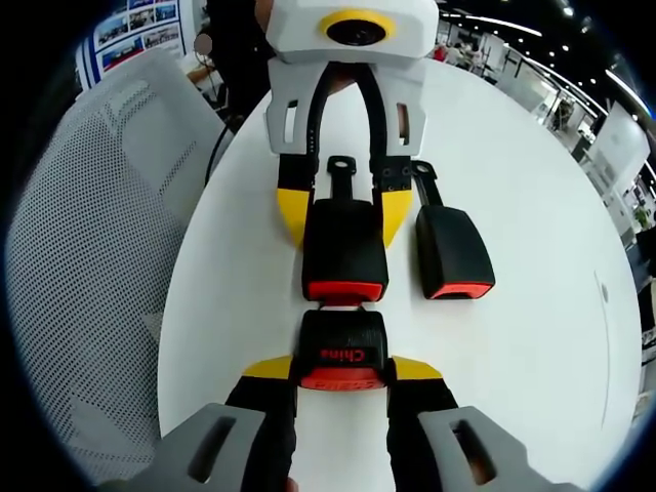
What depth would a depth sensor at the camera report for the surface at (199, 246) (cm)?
Estimated at 17.0 centimeters.

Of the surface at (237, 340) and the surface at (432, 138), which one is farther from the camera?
Looks like the surface at (432, 138).

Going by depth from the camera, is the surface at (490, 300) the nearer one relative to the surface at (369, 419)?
No.

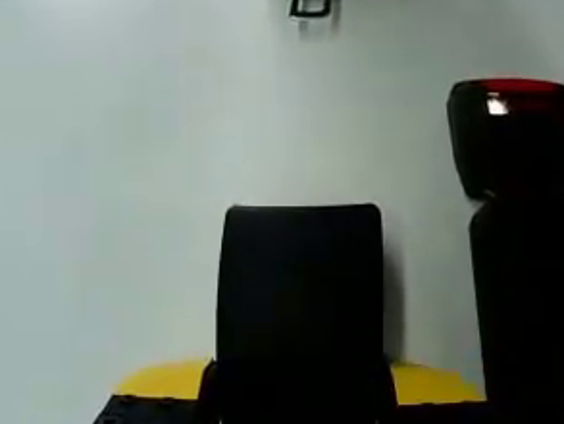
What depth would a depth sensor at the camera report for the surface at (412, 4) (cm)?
Estimated at 20.1 centimeters.

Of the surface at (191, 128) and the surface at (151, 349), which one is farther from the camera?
Looks like the surface at (191, 128).

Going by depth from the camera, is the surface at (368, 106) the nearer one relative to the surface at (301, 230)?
No.

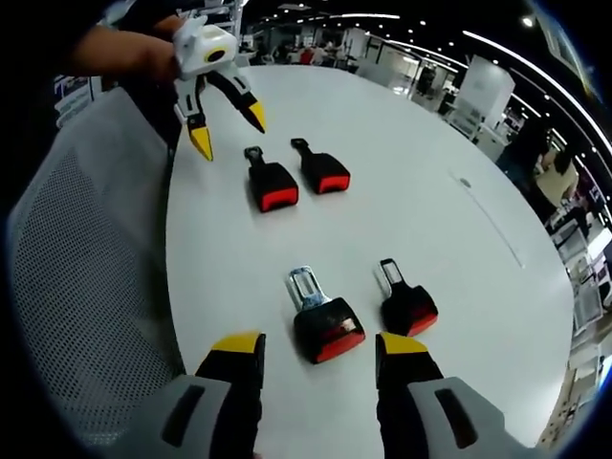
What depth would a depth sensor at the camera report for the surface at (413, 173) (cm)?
Estimated at 36.9 centimeters.

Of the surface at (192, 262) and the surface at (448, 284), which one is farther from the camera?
Looks like the surface at (448, 284).

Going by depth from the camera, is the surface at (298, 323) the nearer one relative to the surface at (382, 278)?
Yes.

